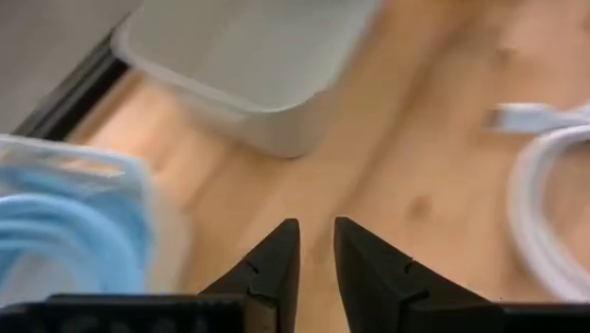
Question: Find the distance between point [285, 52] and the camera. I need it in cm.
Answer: ~30.1 cm

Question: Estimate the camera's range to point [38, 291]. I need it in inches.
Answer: ~8.7 in

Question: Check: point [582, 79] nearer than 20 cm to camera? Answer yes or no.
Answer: No

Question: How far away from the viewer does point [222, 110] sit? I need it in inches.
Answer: ~8.6 in

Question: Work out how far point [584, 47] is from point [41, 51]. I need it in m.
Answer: ~1.836 m

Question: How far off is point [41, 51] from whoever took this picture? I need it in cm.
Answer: ~146.0 cm

